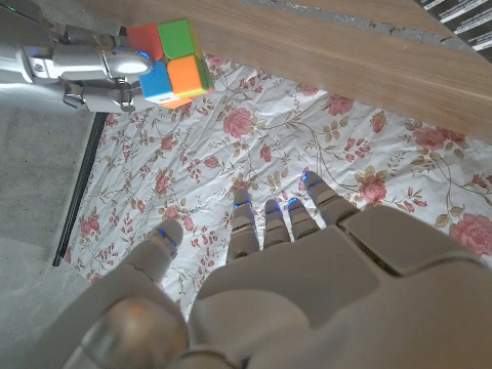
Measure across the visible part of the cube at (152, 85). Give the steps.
Real size ≈ 2.3 cm
Edges: (142, 90), (169, 79)
Size in the image = sqrt((169 - 142)^2 + (90 - 79)^2) = 29 px
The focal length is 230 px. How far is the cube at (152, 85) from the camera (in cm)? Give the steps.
Distance = focal length * real size / size in the image = 230 * 2.3 / 29 = 18.2 cm
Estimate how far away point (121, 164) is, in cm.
80.3
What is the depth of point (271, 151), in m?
0.60
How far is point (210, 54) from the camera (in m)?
0.66
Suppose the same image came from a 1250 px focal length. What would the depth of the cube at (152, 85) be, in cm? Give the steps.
Distance = focal length * real size / size in the image = 1250 * 2.3 / 29 = 99.1 cm
